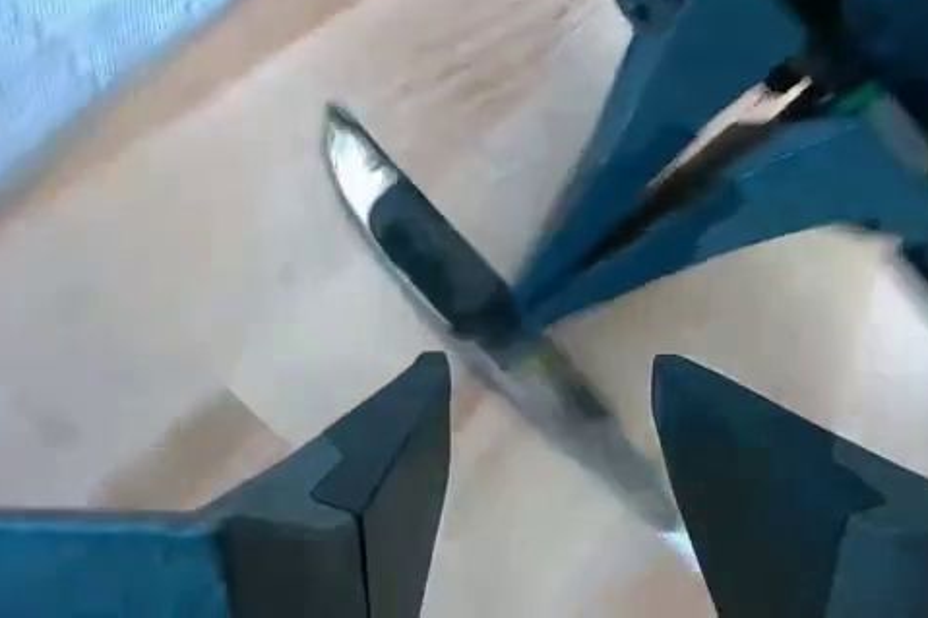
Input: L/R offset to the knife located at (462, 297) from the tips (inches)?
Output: Left 0.7 inches
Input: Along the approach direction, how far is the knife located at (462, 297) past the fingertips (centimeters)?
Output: Approximately 4.0 centimeters
